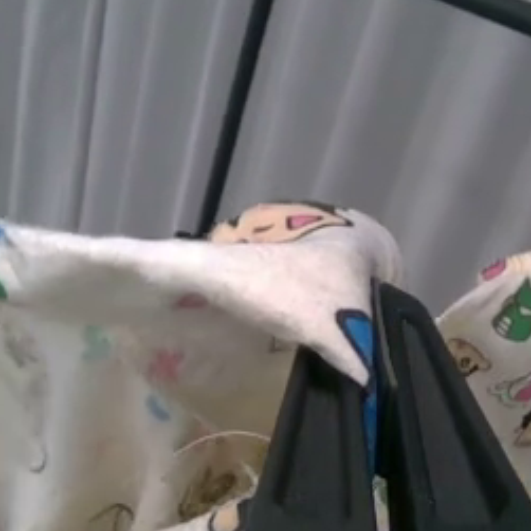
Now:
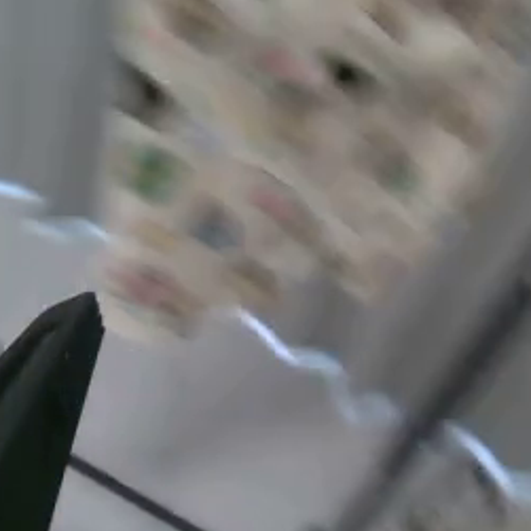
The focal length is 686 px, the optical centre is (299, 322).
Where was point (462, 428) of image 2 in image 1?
out of view
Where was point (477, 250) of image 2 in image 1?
out of view
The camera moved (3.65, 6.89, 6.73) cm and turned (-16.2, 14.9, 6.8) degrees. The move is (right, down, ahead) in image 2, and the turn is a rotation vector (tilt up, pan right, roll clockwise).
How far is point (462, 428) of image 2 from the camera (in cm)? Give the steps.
Match in image 1: out of view, so can't triangulate
Depth by eye ~ 150.1 cm
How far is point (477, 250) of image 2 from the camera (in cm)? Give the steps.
Match in image 1: out of view, so can't triangulate
Depth by eye ~ 125.6 cm
